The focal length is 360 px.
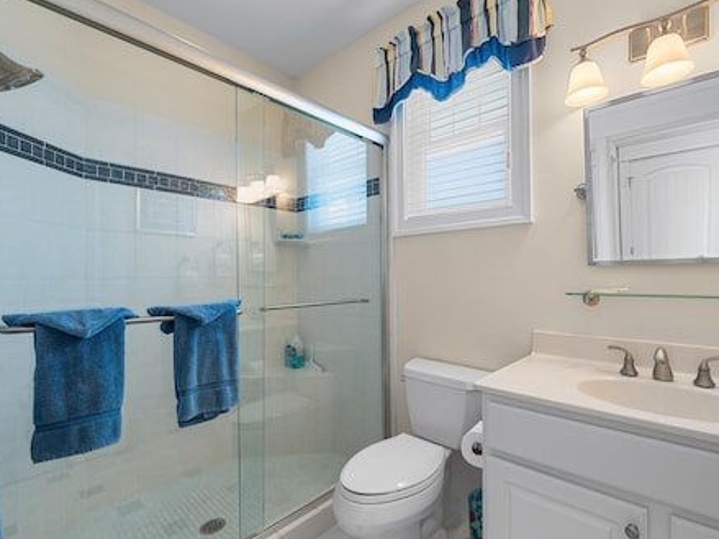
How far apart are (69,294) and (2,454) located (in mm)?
563

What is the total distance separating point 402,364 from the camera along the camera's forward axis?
191 cm

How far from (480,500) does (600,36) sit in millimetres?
1846

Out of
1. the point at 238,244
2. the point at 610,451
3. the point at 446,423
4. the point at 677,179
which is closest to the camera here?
the point at 610,451

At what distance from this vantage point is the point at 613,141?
3.86 feet

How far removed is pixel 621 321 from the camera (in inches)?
45.6

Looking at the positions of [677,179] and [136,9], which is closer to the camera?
[677,179]

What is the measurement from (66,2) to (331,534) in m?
2.15

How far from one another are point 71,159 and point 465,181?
1615mm

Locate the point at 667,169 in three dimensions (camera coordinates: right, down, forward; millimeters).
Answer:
(1045, -336, 1076)

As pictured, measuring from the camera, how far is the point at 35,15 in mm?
1259

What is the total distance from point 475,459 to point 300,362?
3.63ft

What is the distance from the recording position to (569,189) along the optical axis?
1289 mm

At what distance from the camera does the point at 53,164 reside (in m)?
1.54

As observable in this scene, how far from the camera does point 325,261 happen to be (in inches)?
78.2

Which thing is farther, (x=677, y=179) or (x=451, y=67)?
(x=451, y=67)

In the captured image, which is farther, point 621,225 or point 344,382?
point 344,382

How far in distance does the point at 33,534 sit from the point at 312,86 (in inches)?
98.5

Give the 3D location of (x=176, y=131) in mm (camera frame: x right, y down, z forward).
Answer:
(-869, -675, 1935)

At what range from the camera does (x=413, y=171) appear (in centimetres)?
187

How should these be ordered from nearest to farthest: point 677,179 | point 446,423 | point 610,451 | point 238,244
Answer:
1. point 610,451
2. point 677,179
3. point 446,423
4. point 238,244

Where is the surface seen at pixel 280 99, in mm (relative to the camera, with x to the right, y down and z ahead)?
(-322, -756, 1681)

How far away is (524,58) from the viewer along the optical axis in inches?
53.0
